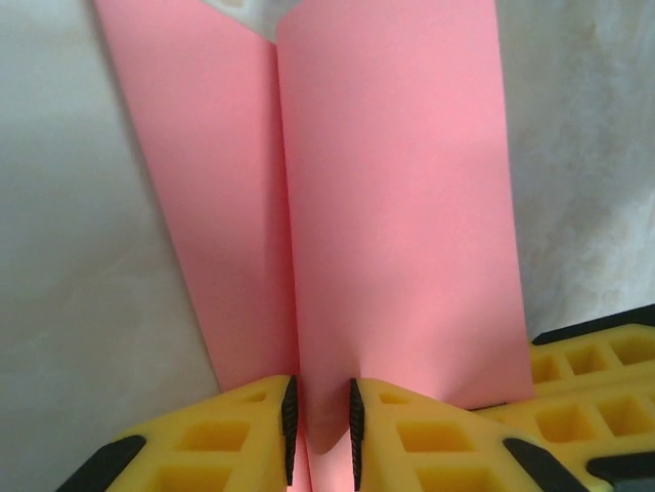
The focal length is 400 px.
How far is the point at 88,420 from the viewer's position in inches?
2.88

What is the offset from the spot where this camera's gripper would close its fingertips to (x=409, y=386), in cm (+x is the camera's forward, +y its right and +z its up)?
(0.3, 2.1, 0.1)

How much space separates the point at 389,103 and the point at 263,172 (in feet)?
0.095

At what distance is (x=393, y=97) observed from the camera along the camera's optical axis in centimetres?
8.1

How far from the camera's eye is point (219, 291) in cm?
8.2

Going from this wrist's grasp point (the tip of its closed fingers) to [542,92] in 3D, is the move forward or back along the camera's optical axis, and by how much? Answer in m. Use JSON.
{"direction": "forward", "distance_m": 0.051}

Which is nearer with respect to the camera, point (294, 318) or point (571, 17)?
point (294, 318)

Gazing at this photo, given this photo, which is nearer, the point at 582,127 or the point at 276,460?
the point at 276,460

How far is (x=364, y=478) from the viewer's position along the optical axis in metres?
0.075

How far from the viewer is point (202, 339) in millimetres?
84

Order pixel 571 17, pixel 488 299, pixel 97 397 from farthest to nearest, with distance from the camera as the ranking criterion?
pixel 571 17 > pixel 488 299 > pixel 97 397

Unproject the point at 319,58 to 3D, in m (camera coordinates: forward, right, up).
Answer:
(0.078, 0.000, 0.037)

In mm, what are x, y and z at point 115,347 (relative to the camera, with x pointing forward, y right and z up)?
(74, -38, -18)

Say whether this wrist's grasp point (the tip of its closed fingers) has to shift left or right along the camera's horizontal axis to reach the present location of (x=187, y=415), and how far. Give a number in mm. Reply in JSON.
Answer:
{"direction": "left", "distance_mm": 24}

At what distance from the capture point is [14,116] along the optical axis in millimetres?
63

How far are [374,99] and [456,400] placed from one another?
0.075 m

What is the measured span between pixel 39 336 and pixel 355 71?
0.244ft

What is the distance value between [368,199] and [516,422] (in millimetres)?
64

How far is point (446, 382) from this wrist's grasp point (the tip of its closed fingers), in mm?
31

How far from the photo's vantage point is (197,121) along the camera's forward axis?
75 mm

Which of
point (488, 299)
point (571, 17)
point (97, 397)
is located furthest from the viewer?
point (571, 17)

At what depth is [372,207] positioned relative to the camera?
3.31 inches

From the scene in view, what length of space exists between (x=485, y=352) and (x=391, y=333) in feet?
0.088

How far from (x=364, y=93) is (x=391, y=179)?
0.018 metres

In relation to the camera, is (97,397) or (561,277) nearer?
(97,397)

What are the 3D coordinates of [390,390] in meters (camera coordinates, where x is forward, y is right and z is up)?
(0.082, 0.014, -0.029)

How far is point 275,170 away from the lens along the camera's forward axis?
8.4 centimetres
